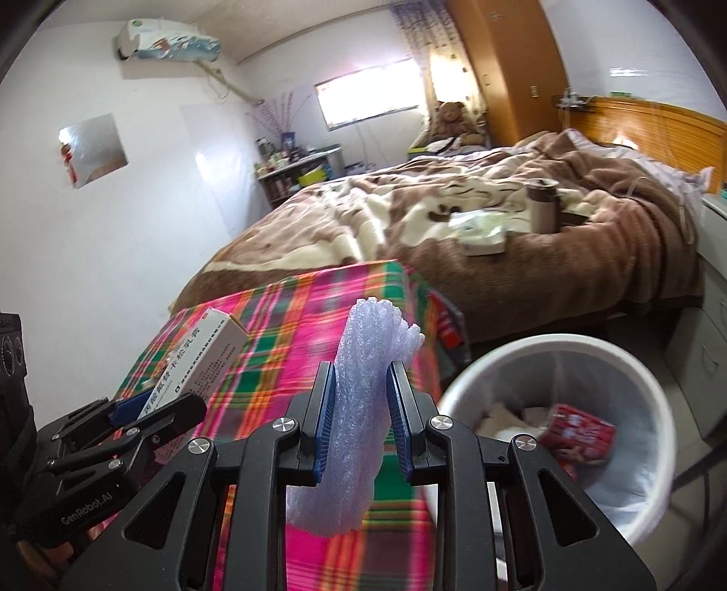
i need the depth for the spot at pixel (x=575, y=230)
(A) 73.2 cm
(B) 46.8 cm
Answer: (B)
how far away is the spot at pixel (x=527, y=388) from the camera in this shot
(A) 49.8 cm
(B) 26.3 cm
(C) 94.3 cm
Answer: (B)
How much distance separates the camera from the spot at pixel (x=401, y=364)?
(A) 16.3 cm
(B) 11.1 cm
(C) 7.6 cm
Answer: (B)
